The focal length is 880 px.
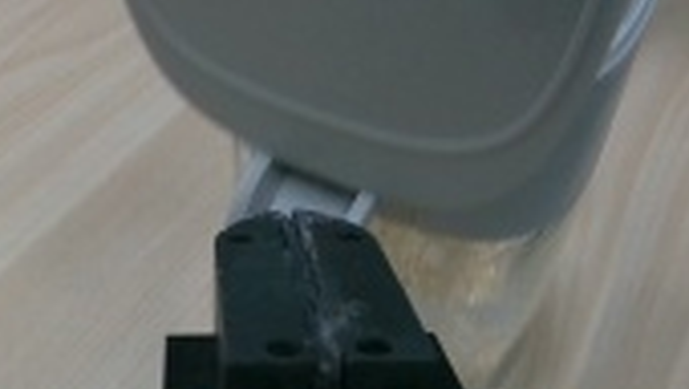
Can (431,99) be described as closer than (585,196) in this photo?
Yes

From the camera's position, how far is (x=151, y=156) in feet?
0.933

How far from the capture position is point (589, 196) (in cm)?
28.6

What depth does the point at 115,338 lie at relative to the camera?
23.2 cm

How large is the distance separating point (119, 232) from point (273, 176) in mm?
128

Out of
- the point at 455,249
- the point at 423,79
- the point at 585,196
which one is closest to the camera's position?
the point at 423,79

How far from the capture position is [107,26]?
0.336 metres

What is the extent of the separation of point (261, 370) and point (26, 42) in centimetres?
27.9

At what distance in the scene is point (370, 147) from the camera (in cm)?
13.3

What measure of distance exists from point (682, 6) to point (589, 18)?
0.278 meters

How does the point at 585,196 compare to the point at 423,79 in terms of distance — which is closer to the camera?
the point at 423,79

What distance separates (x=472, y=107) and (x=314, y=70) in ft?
0.081

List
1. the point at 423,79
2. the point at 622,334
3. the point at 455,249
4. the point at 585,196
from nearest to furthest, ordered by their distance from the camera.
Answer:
1. the point at 423,79
2. the point at 455,249
3. the point at 622,334
4. the point at 585,196

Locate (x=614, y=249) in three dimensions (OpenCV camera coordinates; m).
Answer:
(0.077, 0.016, 0.271)

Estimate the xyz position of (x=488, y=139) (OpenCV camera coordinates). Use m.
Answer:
(0.020, -0.008, 0.130)

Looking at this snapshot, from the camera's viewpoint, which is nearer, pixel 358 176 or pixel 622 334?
pixel 358 176

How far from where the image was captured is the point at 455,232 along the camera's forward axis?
0.168m

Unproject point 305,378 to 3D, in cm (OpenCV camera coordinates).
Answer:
(-0.4, 1.7, 8.1)

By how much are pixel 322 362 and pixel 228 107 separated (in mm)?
72

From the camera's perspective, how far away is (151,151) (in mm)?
287

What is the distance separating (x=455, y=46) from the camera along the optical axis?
4.86 inches

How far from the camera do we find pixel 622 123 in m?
0.313

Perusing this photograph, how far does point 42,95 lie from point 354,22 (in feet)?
0.676
